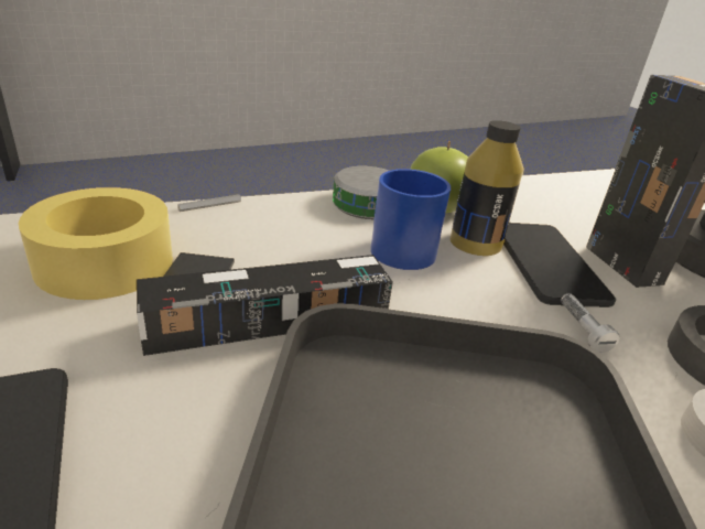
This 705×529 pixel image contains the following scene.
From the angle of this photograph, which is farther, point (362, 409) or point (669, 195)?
point (669, 195)

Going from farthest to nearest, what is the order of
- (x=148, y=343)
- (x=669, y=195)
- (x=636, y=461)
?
(x=669, y=195)
(x=148, y=343)
(x=636, y=461)

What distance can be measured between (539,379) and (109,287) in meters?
0.341

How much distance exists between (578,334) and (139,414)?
0.347 metres

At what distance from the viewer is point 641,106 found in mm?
492

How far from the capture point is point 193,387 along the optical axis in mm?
345

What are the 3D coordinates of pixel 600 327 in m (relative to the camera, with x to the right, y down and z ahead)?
(0.198, 0.051, 0.410)

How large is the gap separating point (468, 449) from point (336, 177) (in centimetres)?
36.2

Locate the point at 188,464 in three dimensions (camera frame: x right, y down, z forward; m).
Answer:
(-0.094, 0.114, 0.294)

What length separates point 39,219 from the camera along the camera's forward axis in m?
0.420

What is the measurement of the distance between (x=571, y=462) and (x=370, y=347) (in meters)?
0.154

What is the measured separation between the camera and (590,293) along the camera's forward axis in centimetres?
47.8

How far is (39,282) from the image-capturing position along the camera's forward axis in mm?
417

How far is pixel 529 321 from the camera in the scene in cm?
44.6

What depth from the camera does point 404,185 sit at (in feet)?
1.716

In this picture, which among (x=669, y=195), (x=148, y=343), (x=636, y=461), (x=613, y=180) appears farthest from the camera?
(x=613, y=180)

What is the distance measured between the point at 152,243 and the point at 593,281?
0.407 meters

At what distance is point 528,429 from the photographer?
33.6 centimetres

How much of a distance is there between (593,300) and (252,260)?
0.317 m

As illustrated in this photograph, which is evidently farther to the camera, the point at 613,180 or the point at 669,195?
the point at 613,180

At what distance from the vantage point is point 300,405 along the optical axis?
336mm

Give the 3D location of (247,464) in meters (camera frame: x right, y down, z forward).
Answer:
(-0.054, 0.103, 0.264)

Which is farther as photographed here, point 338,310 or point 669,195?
point 669,195
